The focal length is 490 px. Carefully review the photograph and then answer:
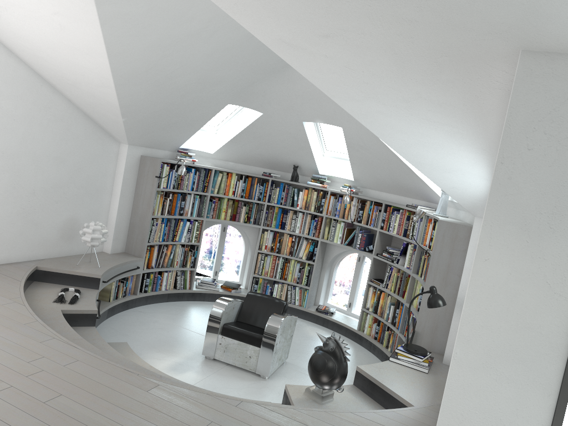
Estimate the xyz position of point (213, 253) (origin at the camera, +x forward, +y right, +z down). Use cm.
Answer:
(2486, -355, 278)

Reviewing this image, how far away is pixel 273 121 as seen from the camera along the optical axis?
6.79 m

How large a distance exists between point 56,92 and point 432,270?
4.52m

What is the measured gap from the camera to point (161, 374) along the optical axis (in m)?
4.60

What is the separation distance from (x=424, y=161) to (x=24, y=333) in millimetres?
3406

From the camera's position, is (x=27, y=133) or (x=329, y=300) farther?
(x=329, y=300)

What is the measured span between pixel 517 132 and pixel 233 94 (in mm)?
4028

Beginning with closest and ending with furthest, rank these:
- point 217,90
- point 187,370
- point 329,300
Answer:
point 187,370 < point 217,90 < point 329,300

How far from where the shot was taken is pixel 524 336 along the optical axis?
8.28ft

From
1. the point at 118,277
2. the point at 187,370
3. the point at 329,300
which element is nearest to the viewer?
the point at 187,370

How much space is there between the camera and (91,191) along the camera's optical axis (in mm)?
6208

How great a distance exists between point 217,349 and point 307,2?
3.99m

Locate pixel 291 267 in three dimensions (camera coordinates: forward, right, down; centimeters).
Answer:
(768, 12, 108)

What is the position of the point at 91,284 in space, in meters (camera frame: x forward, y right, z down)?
(5.55, -2.18, 0.97)

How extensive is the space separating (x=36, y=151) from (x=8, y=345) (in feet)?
8.39

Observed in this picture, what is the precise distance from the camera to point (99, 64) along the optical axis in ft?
14.7

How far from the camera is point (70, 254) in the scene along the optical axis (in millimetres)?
6106

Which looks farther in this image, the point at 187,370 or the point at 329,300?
the point at 329,300

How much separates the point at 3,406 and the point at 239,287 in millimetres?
5149

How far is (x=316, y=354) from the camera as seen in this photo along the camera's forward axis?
3.92m

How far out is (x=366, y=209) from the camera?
7.11 m

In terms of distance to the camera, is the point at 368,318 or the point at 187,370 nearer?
the point at 187,370

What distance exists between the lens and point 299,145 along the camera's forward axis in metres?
7.21
